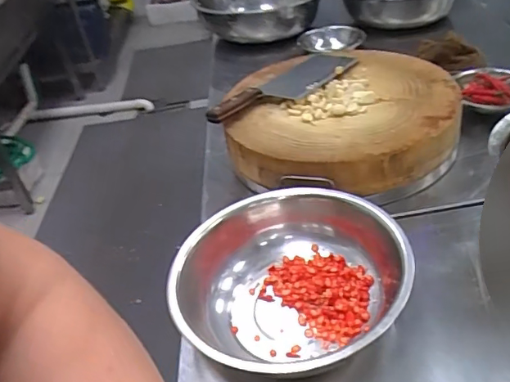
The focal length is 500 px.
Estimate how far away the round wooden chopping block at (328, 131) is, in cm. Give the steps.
Opposite edges: (222, 123), (458, 144)
True size ≈ 41.5 cm
Size in pixels = sqrt((458 - 222)^2 + (144 - 123)^2) = 237 px
Depth = focal length * true size / size in pixels = 500 * 41.5 / 237 = 87.6 cm
